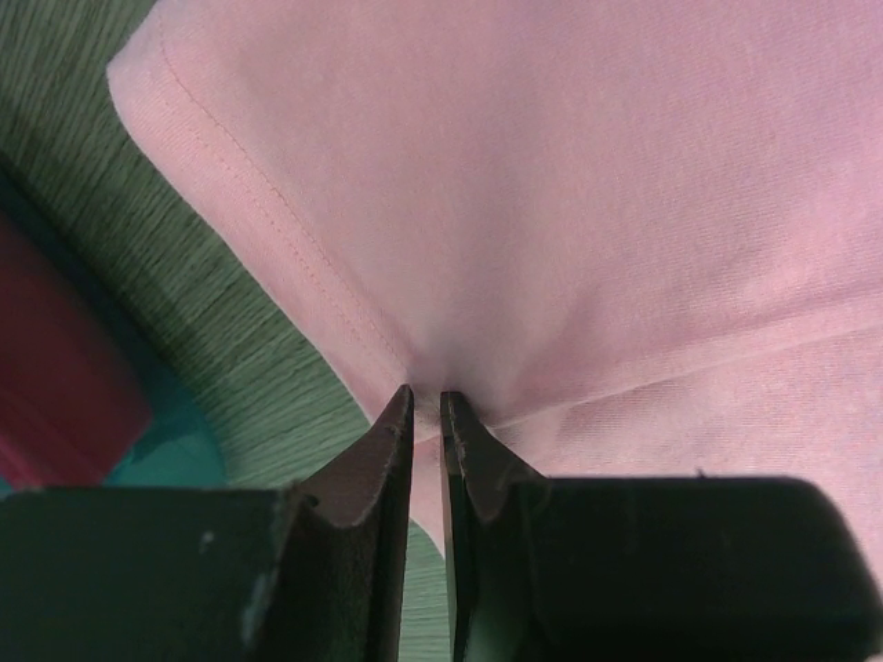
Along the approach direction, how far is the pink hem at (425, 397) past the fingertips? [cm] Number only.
0.6
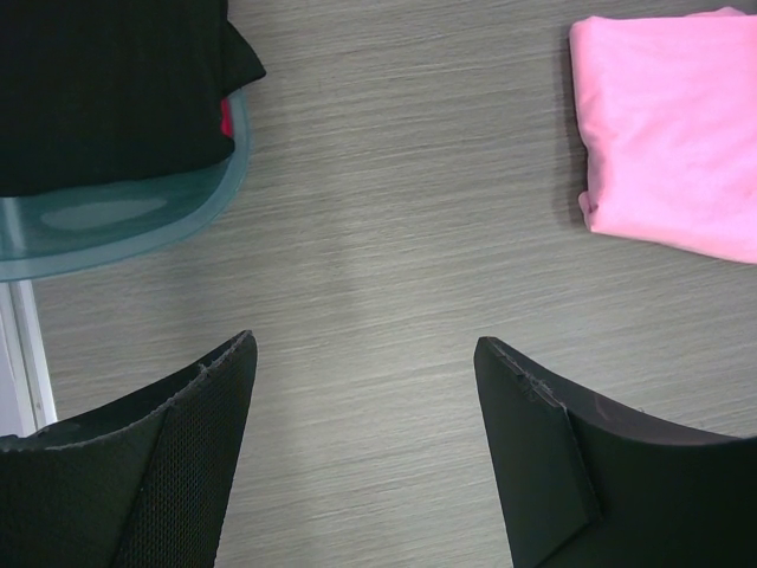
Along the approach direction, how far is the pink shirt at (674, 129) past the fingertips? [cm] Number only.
26.5
